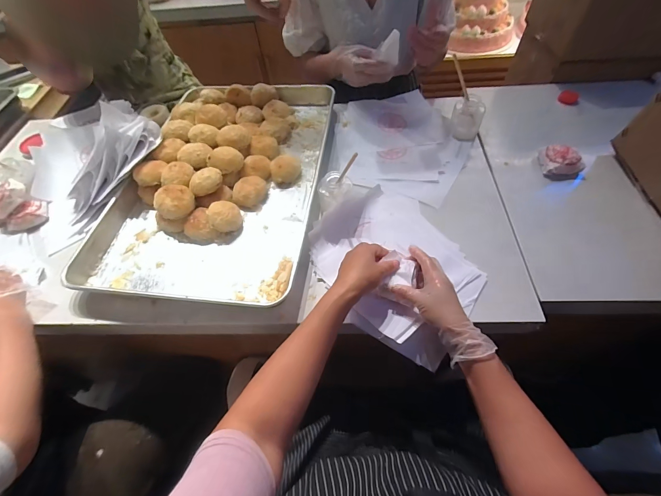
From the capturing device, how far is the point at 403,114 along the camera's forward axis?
2.435 feet

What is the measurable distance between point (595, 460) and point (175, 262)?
1505mm

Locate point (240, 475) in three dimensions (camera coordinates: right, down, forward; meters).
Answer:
(-0.080, 0.202, 0.276)

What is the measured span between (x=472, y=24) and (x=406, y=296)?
1508 mm

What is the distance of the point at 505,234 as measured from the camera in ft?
1.81

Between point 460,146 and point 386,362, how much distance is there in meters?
0.50

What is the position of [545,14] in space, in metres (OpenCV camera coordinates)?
(0.545, -0.591, 0.789)

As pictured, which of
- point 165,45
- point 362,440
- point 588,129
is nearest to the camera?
point 362,440

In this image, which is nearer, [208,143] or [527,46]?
[208,143]

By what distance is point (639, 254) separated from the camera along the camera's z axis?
54.4cm

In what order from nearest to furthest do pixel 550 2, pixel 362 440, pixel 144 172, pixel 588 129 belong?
1. pixel 362 440
2. pixel 144 172
3. pixel 588 129
4. pixel 550 2

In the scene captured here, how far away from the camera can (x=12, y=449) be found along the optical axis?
1.324 ft

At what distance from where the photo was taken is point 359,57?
0.69 meters

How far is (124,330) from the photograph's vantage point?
1.775ft

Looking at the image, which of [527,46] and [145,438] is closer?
[145,438]

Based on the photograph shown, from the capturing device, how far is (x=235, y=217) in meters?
0.59

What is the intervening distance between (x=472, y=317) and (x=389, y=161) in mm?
362

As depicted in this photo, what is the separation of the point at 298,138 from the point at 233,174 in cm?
18.7

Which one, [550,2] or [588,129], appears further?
[550,2]

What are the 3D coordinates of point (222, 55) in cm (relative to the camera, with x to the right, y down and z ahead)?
(-48.6, -87.1, 140.8)

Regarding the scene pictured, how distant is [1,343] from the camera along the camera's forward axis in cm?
46.0

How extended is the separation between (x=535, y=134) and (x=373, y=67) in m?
0.44

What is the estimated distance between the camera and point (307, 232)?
546 millimetres
